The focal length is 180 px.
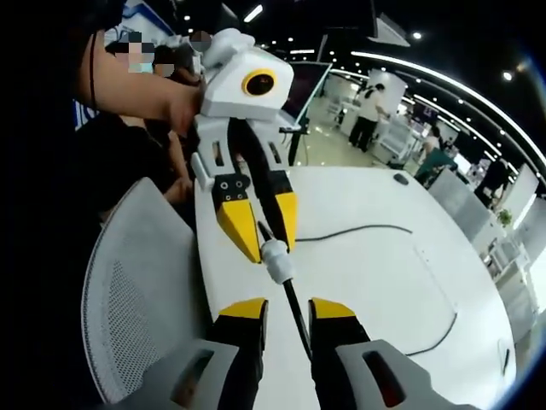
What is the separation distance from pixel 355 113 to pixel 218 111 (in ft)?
13.814

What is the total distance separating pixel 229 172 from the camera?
13.1 centimetres

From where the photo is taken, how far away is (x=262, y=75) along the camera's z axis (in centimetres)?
11.0

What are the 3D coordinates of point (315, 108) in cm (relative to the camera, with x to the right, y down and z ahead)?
(98.0, -300.7, 452.8)

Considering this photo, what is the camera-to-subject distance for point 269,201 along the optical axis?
0.505 feet

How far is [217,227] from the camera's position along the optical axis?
0.382 meters

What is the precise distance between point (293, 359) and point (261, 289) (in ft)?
0.457

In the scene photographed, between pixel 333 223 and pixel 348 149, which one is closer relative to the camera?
pixel 333 223

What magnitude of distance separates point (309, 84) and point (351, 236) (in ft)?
1.575

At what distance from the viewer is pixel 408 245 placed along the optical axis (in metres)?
0.461

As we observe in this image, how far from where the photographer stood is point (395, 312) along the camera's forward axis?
0.972 ft

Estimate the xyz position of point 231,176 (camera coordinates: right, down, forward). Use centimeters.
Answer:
(-3.7, -2.7, 13.1)

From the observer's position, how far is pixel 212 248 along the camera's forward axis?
0.341 m

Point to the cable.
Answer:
(297,316)

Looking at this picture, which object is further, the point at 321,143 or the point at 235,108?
the point at 321,143

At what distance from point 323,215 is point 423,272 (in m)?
0.362

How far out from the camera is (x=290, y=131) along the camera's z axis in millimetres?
536

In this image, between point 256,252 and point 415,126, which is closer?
point 256,252
